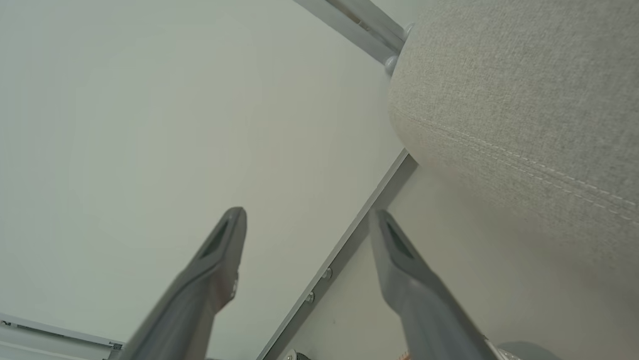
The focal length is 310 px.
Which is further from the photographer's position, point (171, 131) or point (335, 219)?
point (335, 219)

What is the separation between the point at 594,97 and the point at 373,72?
544mm

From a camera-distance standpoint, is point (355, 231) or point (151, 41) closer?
point (151, 41)

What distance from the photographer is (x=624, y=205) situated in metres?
0.164

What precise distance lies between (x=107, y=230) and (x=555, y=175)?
32.07 inches

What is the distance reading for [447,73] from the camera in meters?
0.312

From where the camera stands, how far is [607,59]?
18.2cm

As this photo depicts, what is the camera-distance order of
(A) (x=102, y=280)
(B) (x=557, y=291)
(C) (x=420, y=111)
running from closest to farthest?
(C) (x=420, y=111), (B) (x=557, y=291), (A) (x=102, y=280)

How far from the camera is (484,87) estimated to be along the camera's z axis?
0.263 metres

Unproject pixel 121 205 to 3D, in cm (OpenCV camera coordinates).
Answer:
(-45.1, 5.6, 67.6)

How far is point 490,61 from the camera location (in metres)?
0.263

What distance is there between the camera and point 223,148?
0.687 metres

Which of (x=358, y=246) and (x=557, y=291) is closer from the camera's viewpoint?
(x=557, y=291)

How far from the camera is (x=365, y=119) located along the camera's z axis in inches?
28.79

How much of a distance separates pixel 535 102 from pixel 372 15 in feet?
1.652

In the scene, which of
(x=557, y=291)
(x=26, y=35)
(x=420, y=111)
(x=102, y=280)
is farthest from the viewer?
(x=102, y=280)

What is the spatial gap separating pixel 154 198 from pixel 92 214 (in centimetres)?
14.5

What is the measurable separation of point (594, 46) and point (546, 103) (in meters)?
0.036

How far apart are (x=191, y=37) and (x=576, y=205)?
0.637 meters

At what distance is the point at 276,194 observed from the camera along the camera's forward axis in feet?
2.465

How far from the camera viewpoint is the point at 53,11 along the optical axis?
1.763 ft

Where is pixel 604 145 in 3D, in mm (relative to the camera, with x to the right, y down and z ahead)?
(151, -18, 175)

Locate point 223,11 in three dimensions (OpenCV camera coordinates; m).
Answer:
(-0.179, -0.311, 0.603)
